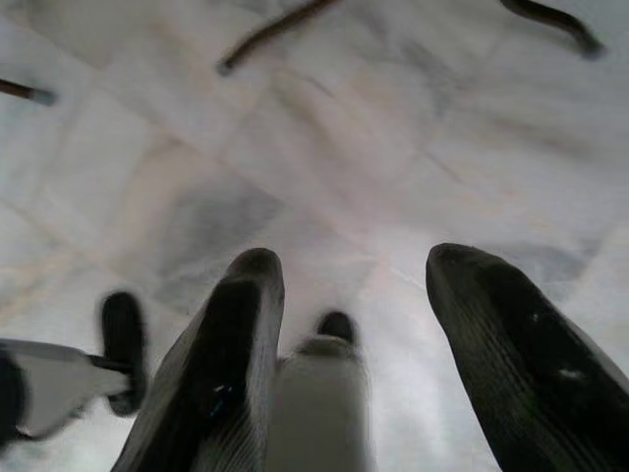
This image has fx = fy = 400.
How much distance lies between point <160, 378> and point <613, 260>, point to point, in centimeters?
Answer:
75.1 cm
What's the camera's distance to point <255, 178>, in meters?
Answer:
0.670 m
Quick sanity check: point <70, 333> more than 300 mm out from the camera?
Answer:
yes
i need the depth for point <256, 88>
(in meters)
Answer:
0.710 m
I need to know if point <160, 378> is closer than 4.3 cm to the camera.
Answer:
no
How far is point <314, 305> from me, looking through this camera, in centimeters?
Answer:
63.9 cm
